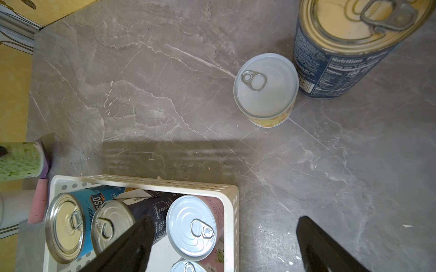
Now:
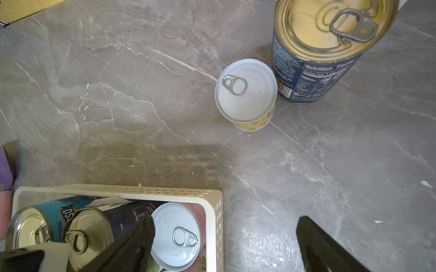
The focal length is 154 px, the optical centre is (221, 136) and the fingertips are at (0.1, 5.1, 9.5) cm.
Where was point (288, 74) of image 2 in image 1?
[311, 68]
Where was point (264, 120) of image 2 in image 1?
[283, 116]
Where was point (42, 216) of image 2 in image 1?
[76, 202]
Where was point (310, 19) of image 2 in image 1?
[339, 8]
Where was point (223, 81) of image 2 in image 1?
[242, 76]
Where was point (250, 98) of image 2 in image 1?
[269, 93]
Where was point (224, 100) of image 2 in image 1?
[242, 96]
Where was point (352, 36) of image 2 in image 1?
[387, 24]
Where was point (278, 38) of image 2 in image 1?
[303, 30]
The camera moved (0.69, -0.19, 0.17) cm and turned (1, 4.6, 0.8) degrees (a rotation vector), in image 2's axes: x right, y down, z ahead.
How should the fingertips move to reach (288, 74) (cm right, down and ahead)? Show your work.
Match in image 1: (311, 68)
Lens distortion: small
Without the rotation = (311, 68) rotated by (-1, -4.6, -0.8) degrees = (294, 73)
Disparity in x = 294 - 288 = 6 px, too small to triangulate
Estimated depth ≈ 17.0 cm
Right of the camera ≈ 7.4 cm
Down from the camera ≈ -6.5 cm
From the fingertips = (right, down, depth) - fingertips = (7.4, -6.5, 17.0) - (0.1, 5.1, 9.5) = (7.3, -11.6, 7.5) cm
Would closing now pinch that exact spot? no
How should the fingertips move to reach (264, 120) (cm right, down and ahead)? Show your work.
Match in image 1: (283, 116)
Lens distortion: small
Without the rotation = (283, 116) rotated by (-1, -4.6, -0.8) degrees = (269, 118)
Disparity in x = 269 - 264 = 5 px, too small to triangulate
Estimated depth ≈ 20.5 cm
Right of the camera = (x - centre x) · depth / focal length = (264 - 221) · 20.5 / 154 = 5.7 cm
Down from the camera = (y - centre y) · depth / focal length = (120 - 136) · 20.5 / 154 = -2.1 cm
From the fingertips = (right, down, depth) - fingertips = (5.7, -2.1, 20.5) - (0.1, 5.1, 9.5) = (5.6, -7.2, 11.0) cm
Would closing now pinch that exact spot? no
